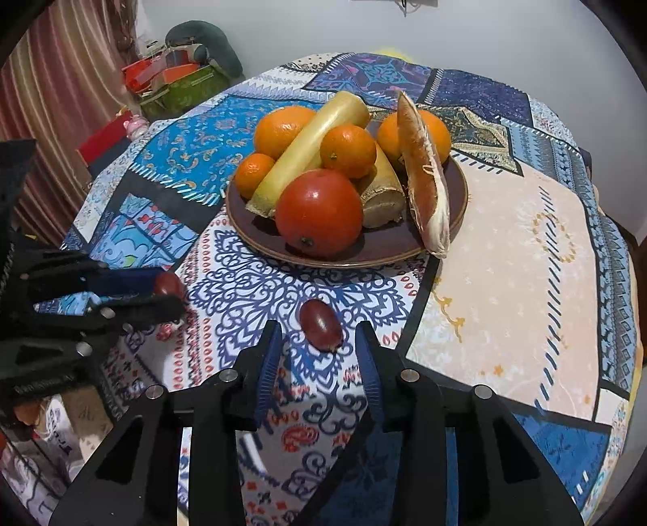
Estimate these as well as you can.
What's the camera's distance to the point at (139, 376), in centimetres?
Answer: 11.7 centimetres
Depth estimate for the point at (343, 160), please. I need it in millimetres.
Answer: 129 millimetres
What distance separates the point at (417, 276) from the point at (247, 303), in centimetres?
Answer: 10.3 centimetres
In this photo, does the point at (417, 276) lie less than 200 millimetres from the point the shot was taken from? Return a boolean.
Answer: True
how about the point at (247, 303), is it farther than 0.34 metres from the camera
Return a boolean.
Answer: False
